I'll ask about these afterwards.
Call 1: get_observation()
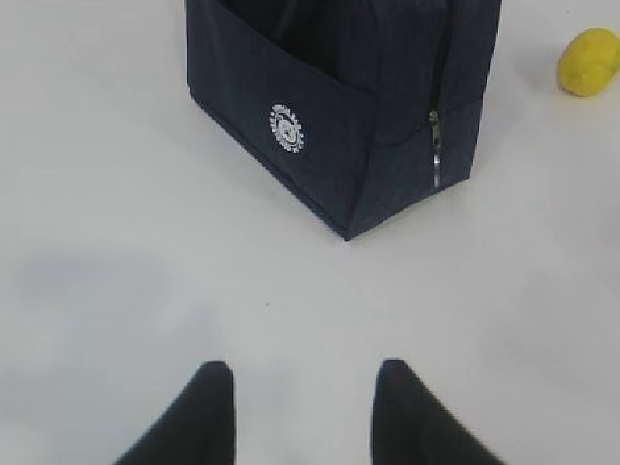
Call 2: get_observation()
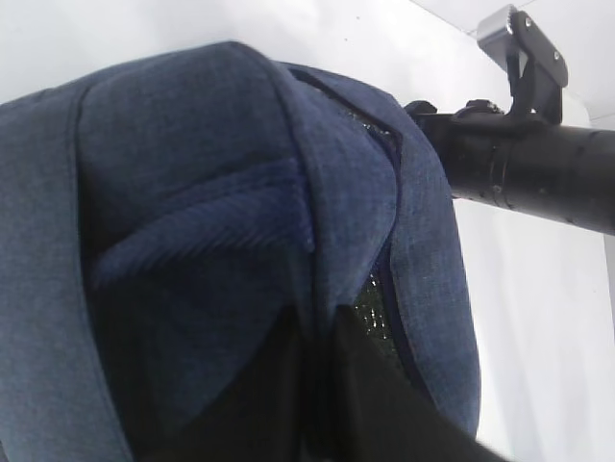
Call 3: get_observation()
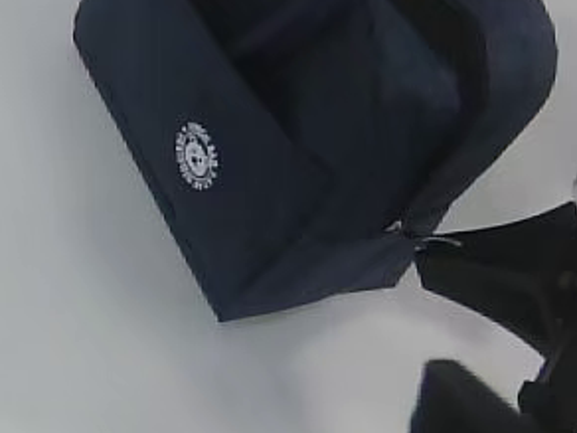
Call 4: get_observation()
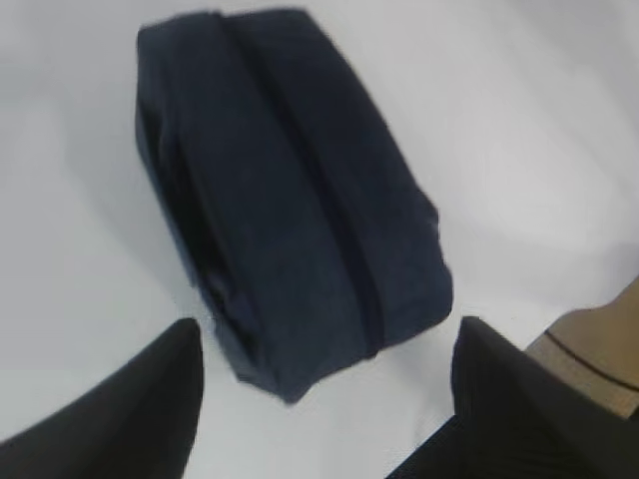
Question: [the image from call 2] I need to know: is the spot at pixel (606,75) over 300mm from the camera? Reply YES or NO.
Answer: YES

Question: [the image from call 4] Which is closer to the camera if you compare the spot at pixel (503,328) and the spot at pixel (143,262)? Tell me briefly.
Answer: The spot at pixel (143,262) is the nearer one.

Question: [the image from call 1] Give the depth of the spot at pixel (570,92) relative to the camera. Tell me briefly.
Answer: 544mm, roughly.

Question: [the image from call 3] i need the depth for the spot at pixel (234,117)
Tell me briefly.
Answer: Depth: 451mm.

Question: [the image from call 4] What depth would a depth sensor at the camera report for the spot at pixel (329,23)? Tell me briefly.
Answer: 467mm, roughly.

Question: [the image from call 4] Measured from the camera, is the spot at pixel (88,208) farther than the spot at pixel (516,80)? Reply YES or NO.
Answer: NO

